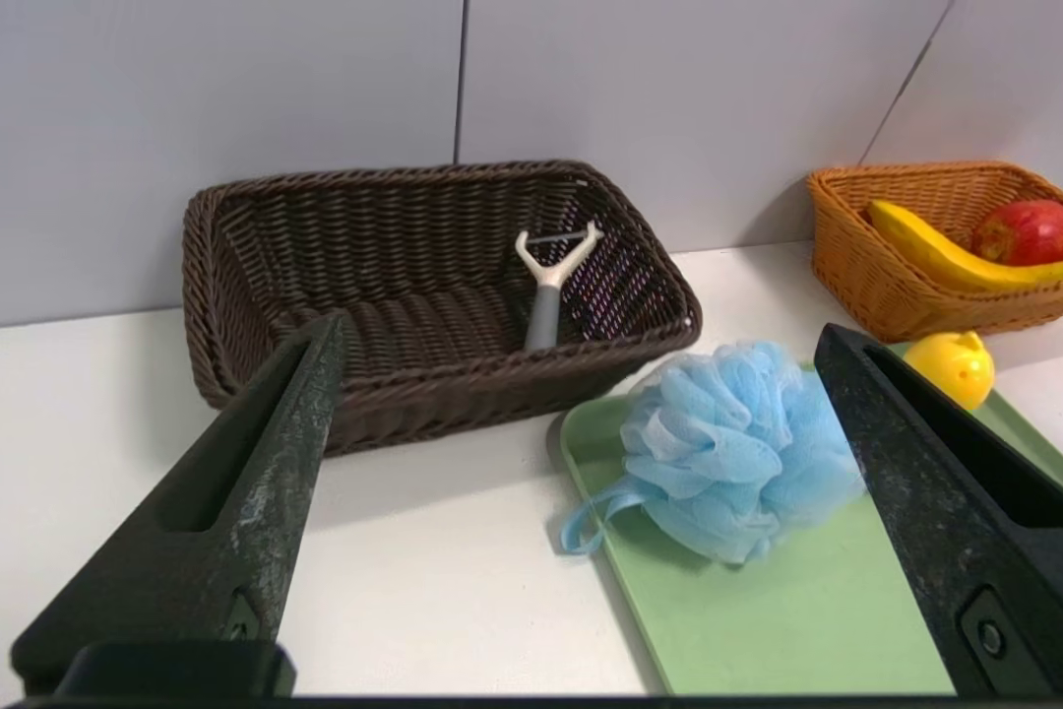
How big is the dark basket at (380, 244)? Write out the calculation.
Real size ~ 29.3 cm
Edges: (186, 326), (681, 277)
Size in the image = sqrt((681 - 186)**2 + (326 - 277)**2) = 497 px
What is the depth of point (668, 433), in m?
0.34
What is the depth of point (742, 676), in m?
0.34
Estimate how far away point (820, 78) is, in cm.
51.8
